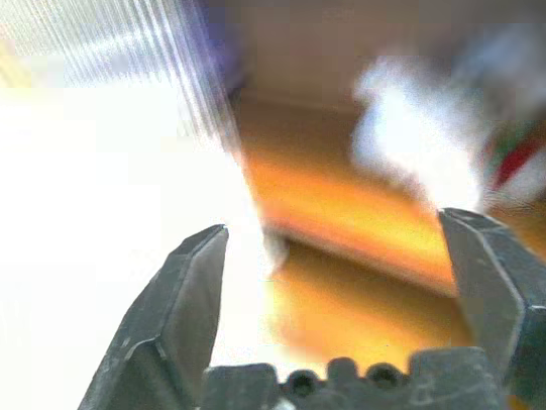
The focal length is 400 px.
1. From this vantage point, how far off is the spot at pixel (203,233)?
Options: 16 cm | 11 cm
11 cm
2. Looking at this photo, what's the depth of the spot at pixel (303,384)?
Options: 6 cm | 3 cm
6 cm
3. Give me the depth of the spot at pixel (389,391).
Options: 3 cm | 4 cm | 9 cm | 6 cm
6 cm
